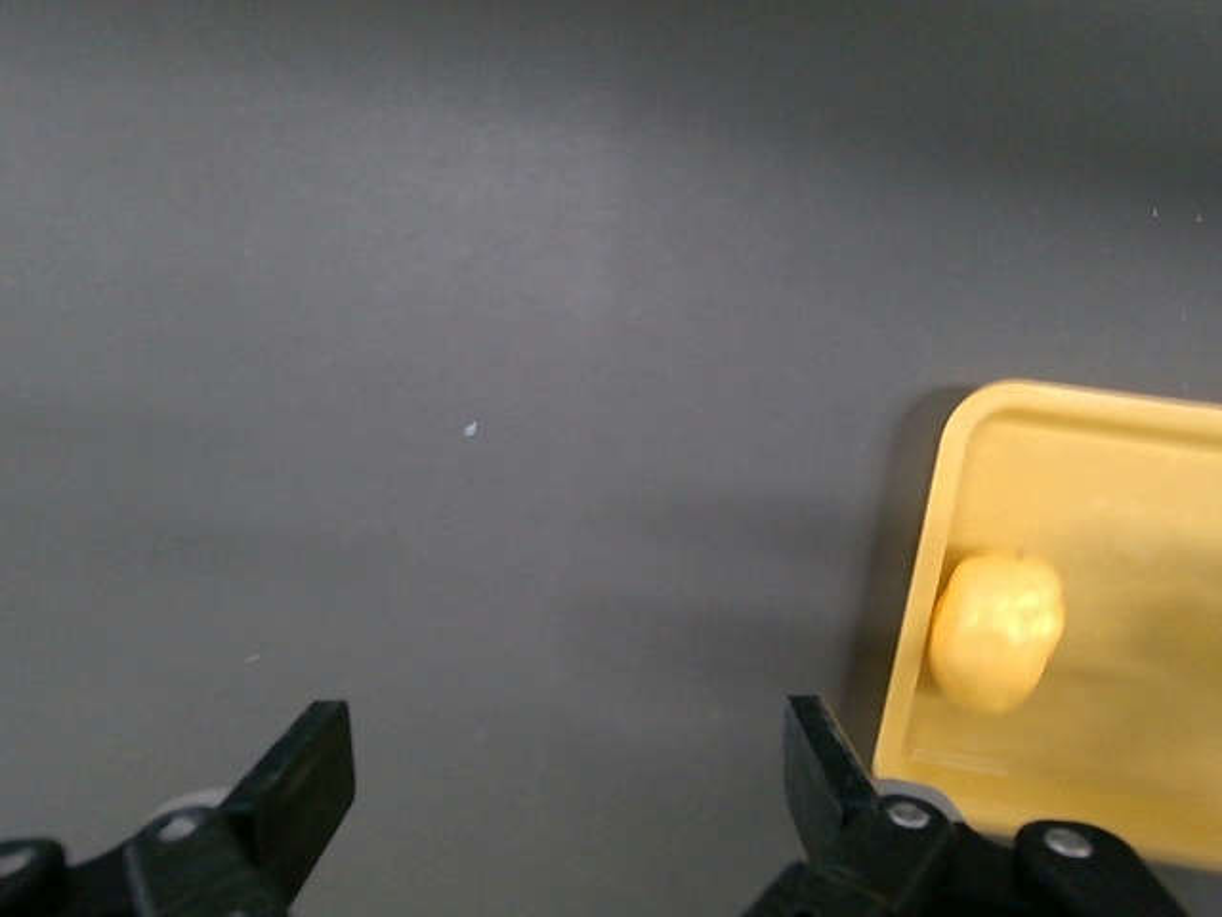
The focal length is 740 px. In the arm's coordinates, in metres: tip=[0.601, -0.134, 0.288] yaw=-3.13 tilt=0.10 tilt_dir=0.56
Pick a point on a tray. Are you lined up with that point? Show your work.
Tray: pixel (1146, 480)
Where the gripper would land: (639, 504)
Gap right in the image ≈ 0.289 m
Gap up in the image ≈ 0.013 m
Image right, in the arm's axes = (cos(yaw), sin(yaw)) = (cos(-3.13), sin(-3.13)) = (-1.000, -0.012)
Image up, in the arm's axes = (-sin(yaw), cos(yaw)) = (0.012, -1.000)
Move = gap right × image right + gap up × image up = 0.289 × (-1.000, -0.012) + 0.013 × (0.012, -1.000) = (-0.289, -0.016) m
Target = tip + move = (0.601, -0.134) + (-0.289, -0.016) = (0.312, -0.150) m
Length of the move = √((-0.289)² + (-0.016)²) = 0.289 m
Lined up (within 0.02 m)? 0.289 ≥ 0.02, so no
